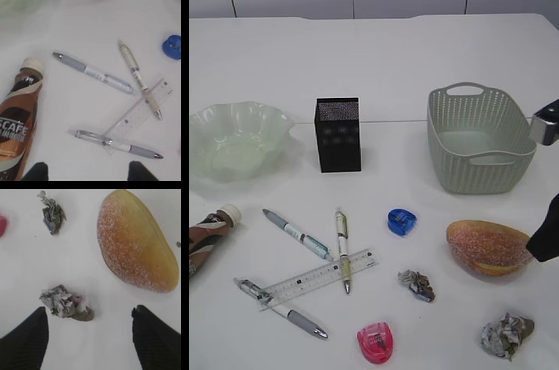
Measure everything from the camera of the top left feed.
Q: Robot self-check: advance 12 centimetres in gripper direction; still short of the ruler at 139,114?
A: Yes
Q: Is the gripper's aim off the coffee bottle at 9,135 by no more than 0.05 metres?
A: No
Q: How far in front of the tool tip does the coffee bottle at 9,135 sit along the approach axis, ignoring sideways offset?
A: 16.1 centimetres
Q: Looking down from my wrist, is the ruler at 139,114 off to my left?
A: No
